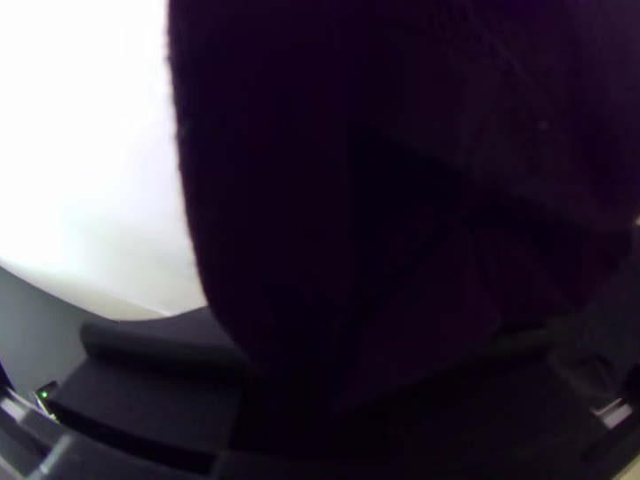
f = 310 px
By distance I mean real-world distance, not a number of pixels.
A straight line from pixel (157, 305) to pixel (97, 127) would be 32.8in long.
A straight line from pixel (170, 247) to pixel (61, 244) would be 17.7in long.
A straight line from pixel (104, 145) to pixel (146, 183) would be 4.4in long.
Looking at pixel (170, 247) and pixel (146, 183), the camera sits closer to pixel (146, 183).
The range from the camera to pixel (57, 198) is 21.0in.
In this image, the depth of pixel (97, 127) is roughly 15.3in.
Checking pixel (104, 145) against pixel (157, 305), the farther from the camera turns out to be pixel (157, 305).
